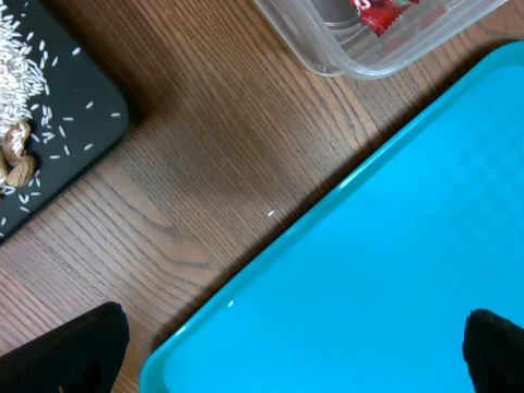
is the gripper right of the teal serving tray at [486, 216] no
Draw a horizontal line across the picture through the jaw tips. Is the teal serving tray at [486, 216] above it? Yes.
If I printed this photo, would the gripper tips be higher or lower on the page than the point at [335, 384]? The gripper tips are higher in the photo.
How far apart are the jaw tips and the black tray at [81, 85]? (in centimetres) It's 21.8 cm.
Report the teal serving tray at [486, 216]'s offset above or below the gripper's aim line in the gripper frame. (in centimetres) Move the gripper 6.5 cm down.
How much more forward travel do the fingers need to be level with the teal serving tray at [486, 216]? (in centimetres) 17.4 cm from the fingertips.
